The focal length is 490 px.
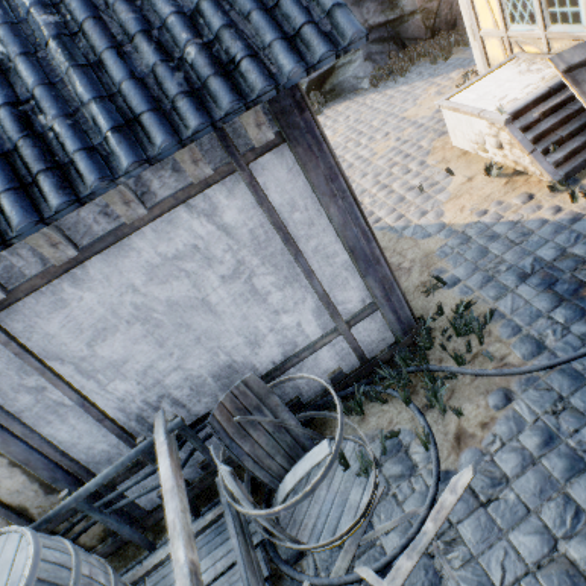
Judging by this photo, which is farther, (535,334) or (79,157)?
(535,334)

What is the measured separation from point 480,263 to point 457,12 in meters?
9.12

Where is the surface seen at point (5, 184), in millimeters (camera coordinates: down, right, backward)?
(-530, -1336, -2505)

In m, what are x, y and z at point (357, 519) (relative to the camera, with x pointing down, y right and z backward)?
(1.66, 0.51, -3.71)

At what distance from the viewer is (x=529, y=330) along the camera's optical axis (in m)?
4.19

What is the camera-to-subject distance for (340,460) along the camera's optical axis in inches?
161

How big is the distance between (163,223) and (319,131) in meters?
1.32

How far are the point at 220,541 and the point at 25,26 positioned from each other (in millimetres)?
3806

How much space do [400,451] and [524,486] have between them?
103 cm

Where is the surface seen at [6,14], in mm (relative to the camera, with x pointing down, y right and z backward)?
(-1443, -1444, -2634)

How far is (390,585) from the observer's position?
11.0ft

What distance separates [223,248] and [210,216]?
0.92 feet

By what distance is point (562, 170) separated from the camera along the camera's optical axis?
5.33 m

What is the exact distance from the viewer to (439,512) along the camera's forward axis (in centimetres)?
351

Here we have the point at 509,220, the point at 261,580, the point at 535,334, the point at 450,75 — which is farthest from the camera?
the point at 450,75

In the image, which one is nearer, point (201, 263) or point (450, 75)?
point (201, 263)

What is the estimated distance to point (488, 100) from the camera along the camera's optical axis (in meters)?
6.21

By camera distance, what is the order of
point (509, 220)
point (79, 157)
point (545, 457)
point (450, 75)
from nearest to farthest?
point (79, 157)
point (545, 457)
point (509, 220)
point (450, 75)

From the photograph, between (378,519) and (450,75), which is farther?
(450,75)

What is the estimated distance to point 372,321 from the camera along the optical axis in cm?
458

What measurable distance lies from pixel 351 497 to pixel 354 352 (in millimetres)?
1251

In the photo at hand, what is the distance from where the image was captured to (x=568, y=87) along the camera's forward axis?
5669 millimetres

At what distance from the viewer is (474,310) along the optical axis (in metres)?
4.69
